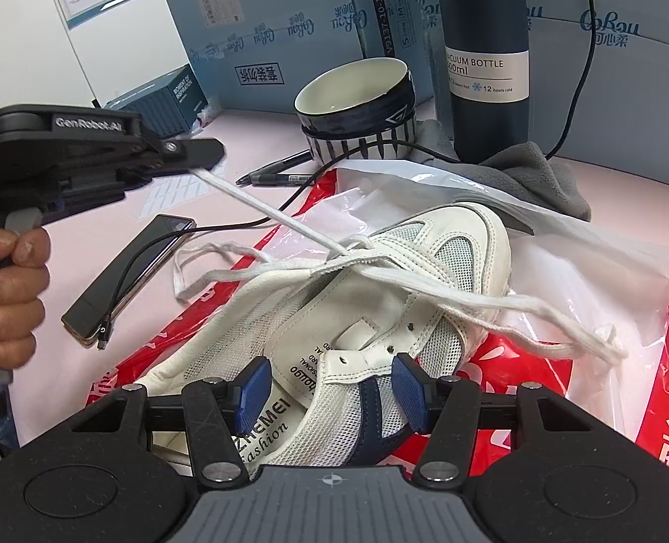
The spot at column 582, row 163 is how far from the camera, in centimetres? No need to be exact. 29
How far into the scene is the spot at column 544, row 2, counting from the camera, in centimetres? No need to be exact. 21
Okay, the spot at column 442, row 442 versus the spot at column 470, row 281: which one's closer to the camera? spot at column 442, row 442
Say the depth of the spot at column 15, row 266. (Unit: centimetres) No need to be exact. 13
